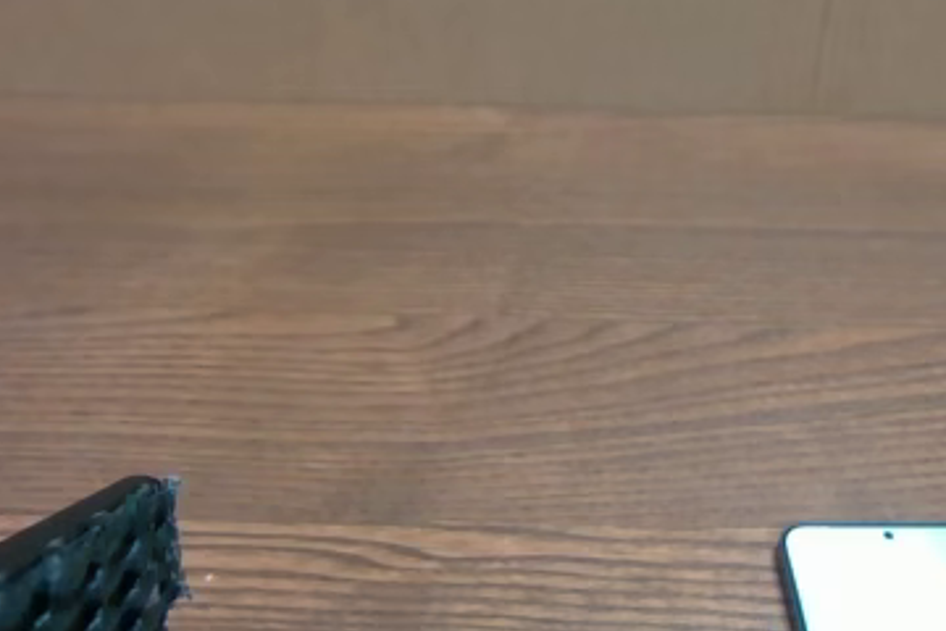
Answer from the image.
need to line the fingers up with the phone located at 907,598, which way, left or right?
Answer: Right.
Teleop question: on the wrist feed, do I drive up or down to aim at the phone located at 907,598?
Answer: Down.
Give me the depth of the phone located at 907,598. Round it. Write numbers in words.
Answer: Twenty-seven centimetres.
